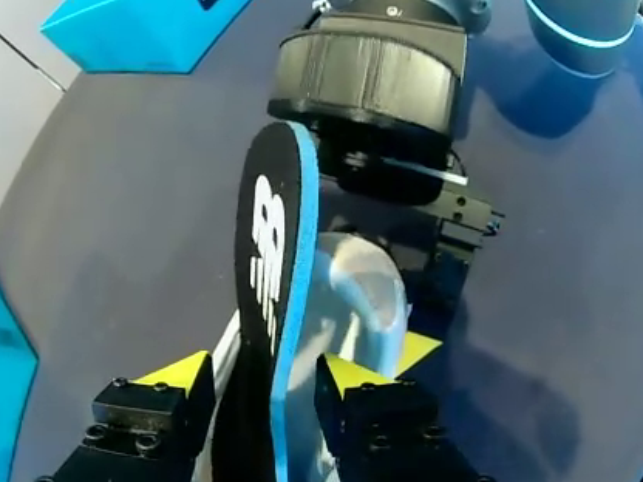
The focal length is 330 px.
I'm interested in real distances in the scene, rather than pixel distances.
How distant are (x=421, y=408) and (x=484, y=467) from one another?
0.572 feet

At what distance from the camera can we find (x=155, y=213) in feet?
0.947

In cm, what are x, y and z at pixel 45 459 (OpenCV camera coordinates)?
(-31.9, 28.1, 22.2)

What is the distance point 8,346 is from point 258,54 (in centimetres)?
46.2

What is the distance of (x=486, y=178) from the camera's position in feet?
0.779

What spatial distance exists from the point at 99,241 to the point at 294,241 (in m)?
0.305

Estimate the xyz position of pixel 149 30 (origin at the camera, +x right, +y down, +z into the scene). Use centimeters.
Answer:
(-18.2, -23.8, 27.1)

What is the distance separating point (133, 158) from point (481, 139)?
360 millimetres

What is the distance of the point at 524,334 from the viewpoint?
0.649 ft

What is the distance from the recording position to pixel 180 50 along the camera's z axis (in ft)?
1.040

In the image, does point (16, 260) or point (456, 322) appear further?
point (16, 260)

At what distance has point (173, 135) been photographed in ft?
1.038

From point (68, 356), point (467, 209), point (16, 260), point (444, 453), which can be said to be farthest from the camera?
point (16, 260)

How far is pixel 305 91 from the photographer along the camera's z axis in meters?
0.090

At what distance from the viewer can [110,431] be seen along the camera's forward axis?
0.062m

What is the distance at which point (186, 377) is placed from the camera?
91 millimetres

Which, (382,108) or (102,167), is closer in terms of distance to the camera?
(382,108)
